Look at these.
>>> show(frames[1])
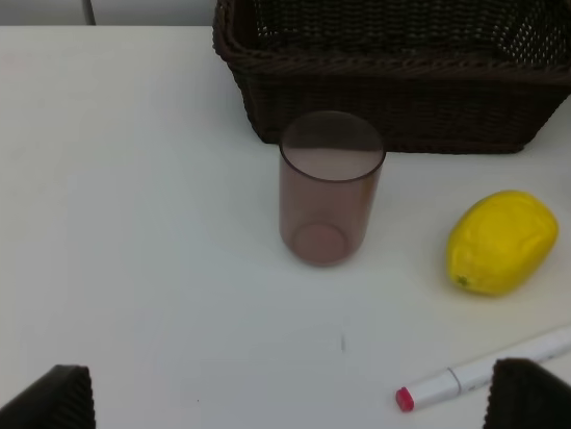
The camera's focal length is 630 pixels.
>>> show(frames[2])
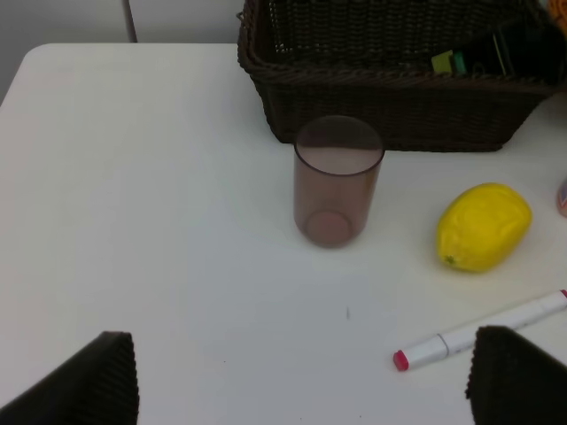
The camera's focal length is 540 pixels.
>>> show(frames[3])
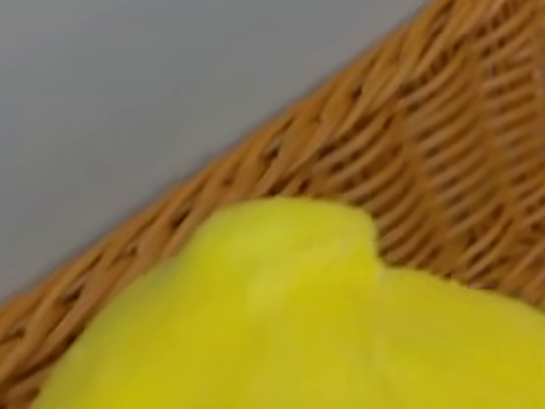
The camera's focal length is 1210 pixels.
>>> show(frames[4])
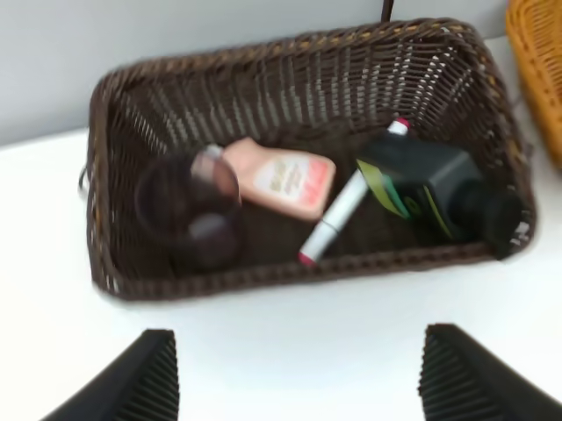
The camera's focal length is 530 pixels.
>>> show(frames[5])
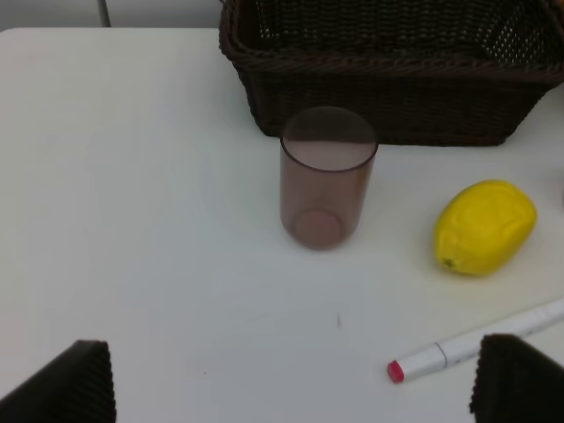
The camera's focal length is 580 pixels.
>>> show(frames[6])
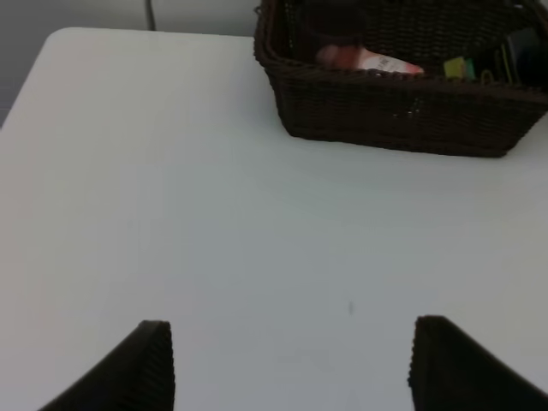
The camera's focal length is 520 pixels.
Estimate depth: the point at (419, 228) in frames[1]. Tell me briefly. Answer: About 485 mm.
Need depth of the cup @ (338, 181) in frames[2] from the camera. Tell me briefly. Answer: It's about 382 mm away.
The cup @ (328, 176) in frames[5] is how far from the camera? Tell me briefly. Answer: Roughly 381 mm.
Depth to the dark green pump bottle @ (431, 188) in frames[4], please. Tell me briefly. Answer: The dark green pump bottle @ (431, 188) in frames[4] sits about 340 mm away.
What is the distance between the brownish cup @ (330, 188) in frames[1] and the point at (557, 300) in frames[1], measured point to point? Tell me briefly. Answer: About 189 mm apart.
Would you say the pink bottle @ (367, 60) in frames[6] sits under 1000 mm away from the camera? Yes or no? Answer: yes
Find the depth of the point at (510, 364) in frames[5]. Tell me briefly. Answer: Depth: 106 mm.
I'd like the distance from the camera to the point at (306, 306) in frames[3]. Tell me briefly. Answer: Roughly 86 mm from the viewpoint.
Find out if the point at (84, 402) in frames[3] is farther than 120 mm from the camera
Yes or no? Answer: no
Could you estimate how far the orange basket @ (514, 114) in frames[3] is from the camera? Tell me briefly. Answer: The orange basket @ (514, 114) in frames[3] sits about 265 mm away.
